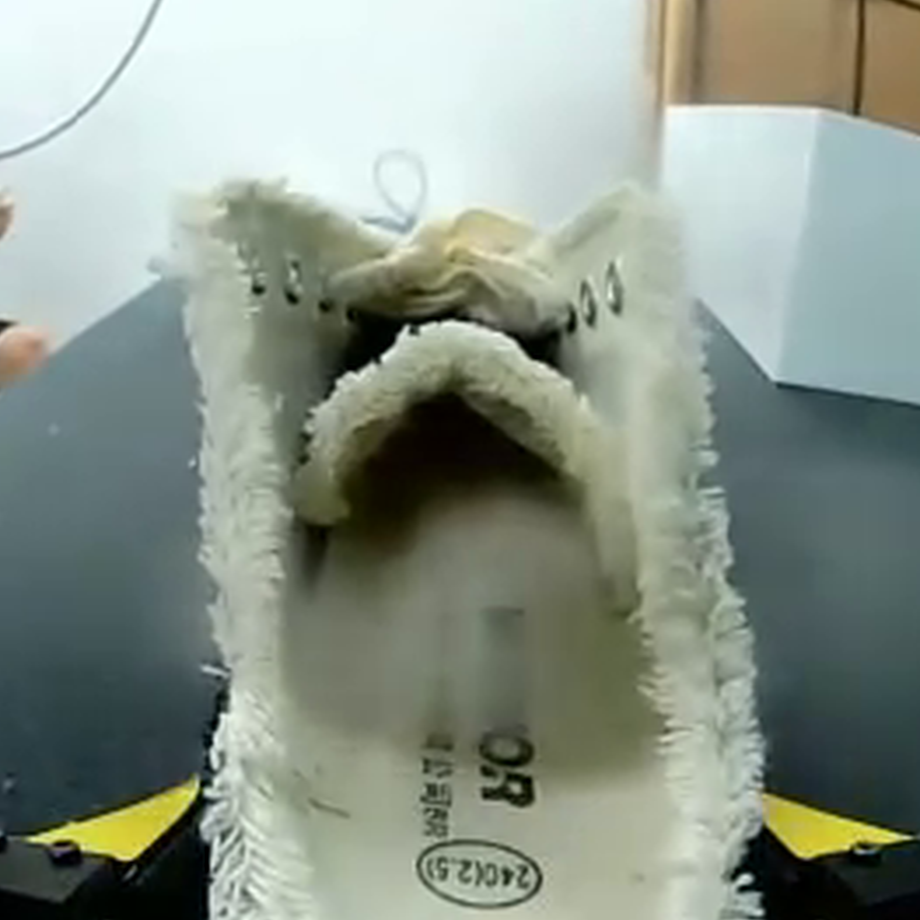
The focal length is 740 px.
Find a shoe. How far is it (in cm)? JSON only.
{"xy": [487, 809], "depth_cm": 10.5}
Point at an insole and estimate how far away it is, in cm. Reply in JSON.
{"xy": [473, 722], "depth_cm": 12.1}
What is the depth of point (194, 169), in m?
1.386
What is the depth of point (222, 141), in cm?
135.4
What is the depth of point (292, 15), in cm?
121.5
